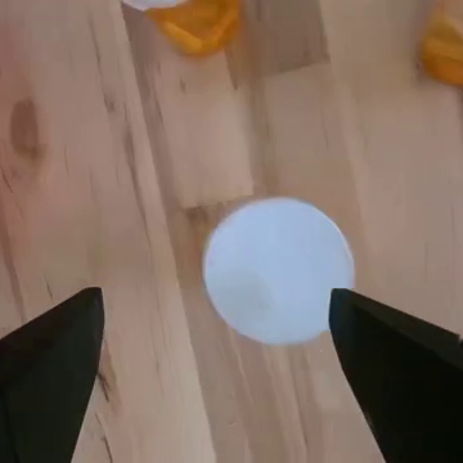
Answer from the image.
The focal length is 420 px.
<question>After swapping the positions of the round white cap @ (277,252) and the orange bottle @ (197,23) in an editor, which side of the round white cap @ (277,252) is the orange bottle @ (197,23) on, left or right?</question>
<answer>right</answer>
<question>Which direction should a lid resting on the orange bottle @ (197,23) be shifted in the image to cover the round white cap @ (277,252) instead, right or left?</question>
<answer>right</answer>
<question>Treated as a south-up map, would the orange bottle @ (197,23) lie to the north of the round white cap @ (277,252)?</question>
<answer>no</answer>
